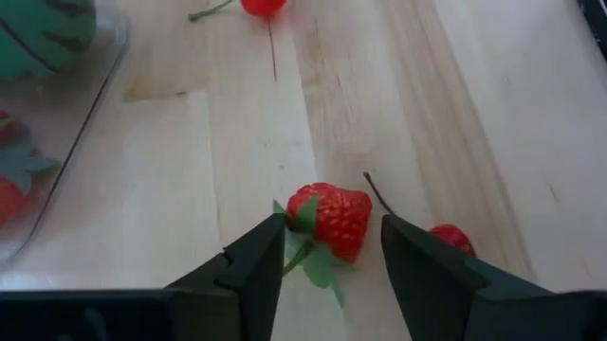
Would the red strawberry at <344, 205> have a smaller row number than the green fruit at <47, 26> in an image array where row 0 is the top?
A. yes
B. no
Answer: B
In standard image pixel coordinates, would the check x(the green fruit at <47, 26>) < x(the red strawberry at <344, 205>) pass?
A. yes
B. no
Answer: A
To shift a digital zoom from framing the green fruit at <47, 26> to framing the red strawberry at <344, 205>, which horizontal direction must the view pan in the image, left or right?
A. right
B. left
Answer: A
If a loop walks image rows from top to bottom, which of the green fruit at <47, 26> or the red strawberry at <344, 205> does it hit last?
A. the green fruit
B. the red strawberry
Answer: B
